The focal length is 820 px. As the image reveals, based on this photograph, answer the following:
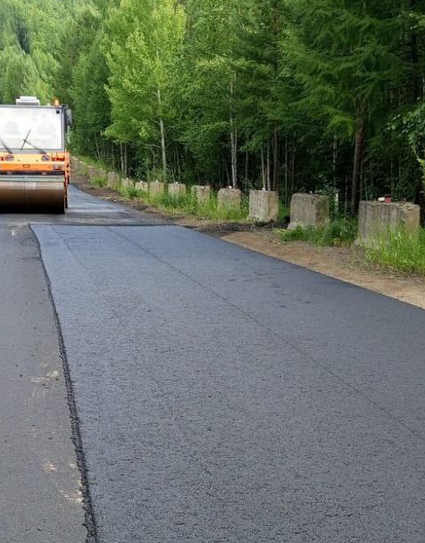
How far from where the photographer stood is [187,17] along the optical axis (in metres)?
41.0

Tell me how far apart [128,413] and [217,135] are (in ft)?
85.1

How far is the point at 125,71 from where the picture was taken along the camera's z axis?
3865 centimetres

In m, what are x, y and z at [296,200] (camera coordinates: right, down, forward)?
(1.88, -1.56, 18.82)

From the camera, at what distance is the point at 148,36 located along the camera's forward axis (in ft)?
124

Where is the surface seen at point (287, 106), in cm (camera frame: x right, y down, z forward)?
(176, -383, 1996)

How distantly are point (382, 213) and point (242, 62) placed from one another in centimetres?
975

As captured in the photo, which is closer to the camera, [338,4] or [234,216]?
[338,4]

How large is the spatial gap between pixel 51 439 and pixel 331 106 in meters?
12.6

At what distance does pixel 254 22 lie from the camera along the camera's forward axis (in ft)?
75.2

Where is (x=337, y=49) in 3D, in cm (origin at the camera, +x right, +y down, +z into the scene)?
(229, -406, 1585)

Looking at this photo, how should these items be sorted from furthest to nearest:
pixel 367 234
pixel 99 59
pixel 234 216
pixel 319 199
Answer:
pixel 99 59
pixel 234 216
pixel 319 199
pixel 367 234

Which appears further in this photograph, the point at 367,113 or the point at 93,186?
the point at 93,186

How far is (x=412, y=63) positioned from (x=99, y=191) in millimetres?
32867

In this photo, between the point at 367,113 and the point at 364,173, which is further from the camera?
the point at 364,173

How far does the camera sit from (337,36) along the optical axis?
15.7m

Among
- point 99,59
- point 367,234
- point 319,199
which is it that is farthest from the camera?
point 99,59

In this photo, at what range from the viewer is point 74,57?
225ft

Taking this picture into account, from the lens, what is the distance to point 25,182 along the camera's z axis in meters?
24.7

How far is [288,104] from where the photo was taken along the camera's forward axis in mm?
19451

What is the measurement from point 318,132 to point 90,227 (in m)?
6.35

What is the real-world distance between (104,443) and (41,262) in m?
8.92

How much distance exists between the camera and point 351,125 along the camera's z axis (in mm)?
16301
